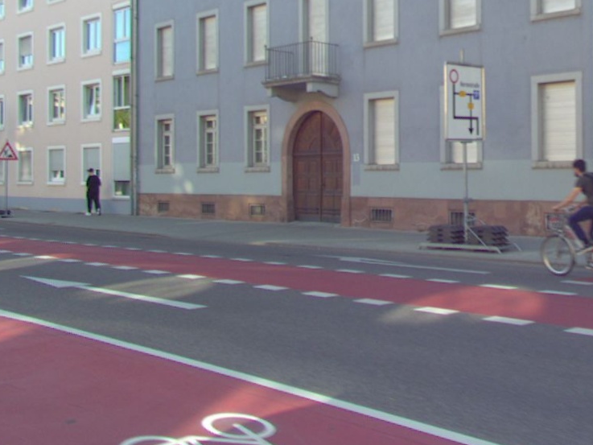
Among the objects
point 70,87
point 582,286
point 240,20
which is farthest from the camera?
point 70,87

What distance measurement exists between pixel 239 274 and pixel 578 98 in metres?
9.11

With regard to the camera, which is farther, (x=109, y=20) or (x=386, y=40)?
(x=109, y=20)

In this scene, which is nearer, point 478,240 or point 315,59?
point 478,240

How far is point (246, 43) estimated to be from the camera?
88.5 ft

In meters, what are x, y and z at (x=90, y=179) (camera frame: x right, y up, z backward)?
(-8.00, 1.75, -34.01)

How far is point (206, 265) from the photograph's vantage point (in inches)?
559

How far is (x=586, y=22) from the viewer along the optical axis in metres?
16.9

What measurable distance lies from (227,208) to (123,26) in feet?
33.4

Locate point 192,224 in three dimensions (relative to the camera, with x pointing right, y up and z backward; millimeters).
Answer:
(-3324, -4, -27898)

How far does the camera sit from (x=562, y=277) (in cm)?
1211

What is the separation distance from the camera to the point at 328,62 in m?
23.7

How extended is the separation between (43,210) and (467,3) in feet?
83.2

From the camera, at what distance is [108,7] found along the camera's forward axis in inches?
1351

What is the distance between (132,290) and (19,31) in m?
33.0

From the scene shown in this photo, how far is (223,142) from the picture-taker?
28242 mm

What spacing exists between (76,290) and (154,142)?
69.6ft

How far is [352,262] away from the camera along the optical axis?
14.9 m

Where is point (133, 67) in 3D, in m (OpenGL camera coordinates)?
(-6.24, 5.96, -32.88)

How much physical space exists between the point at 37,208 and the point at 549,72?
28.1m

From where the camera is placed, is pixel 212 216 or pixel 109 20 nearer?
pixel 212 216

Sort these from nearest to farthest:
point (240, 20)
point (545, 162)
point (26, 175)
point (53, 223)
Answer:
1. point (545, 162)
2. point (240, 20)
3. point (53, 223)
4. point (26, 175)

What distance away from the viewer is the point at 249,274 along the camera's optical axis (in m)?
12.7
